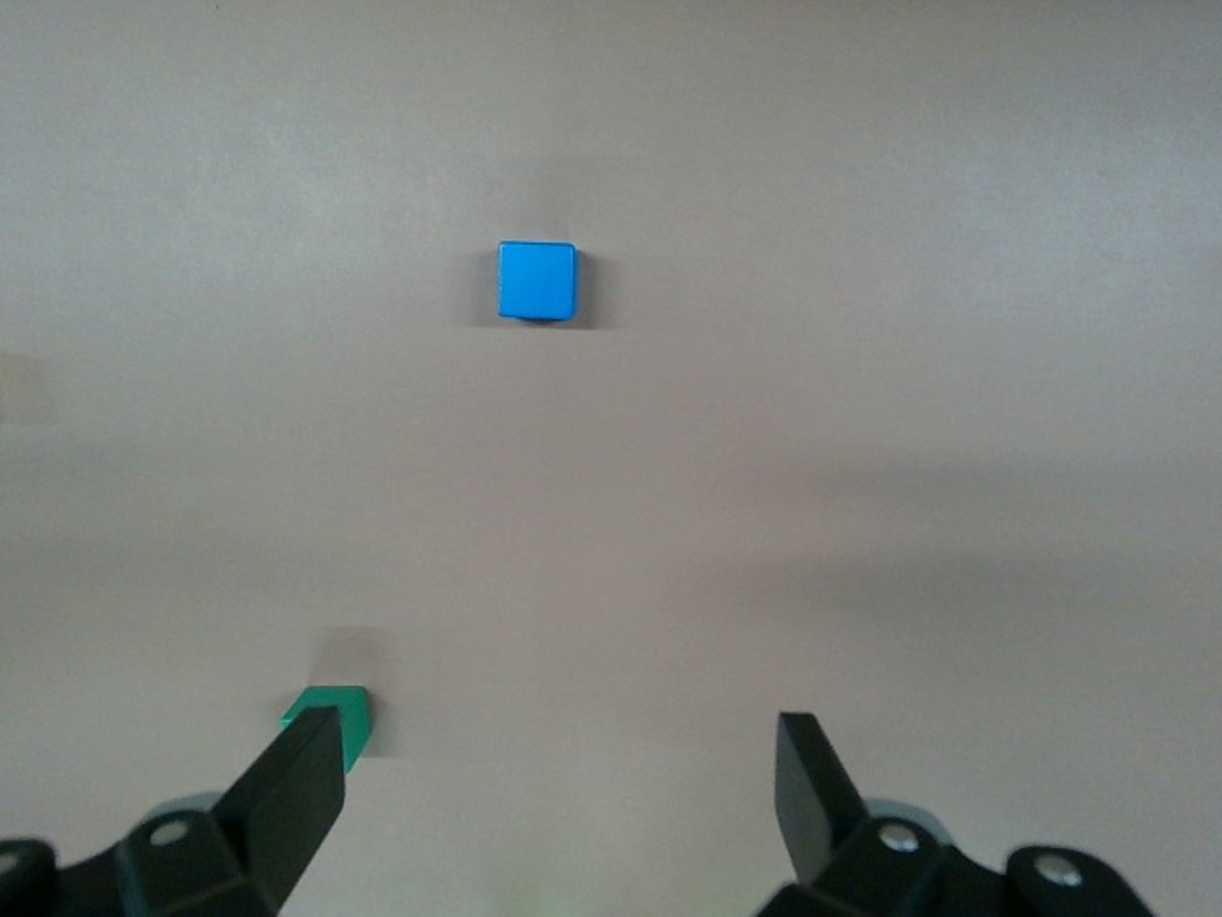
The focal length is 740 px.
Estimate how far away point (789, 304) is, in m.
0.536
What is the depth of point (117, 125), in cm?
51.2
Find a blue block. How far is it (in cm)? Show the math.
Position in the image: (537, 268)
Edge pixels: (538, 241), (538, 319)
Apparent size = 319 − 241 = 78 px
True size ≈ 5.0 cm
Distance from the camera = focal length × true size ÷ apparent size = 740 × 5.0 ÷ 78 = 47.4 cm
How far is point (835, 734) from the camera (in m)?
0.613
